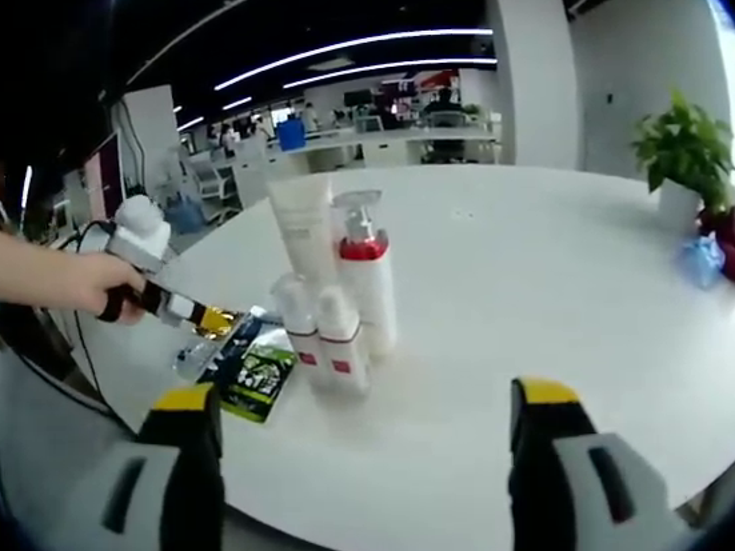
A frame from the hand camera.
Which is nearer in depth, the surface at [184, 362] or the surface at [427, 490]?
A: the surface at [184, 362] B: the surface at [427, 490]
B
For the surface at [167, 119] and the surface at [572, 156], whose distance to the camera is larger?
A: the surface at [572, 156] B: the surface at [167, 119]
B
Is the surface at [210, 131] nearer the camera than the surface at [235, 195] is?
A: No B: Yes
A
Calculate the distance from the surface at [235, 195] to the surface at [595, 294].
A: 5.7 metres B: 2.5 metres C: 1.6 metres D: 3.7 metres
D
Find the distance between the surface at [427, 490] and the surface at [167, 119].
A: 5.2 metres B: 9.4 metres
A
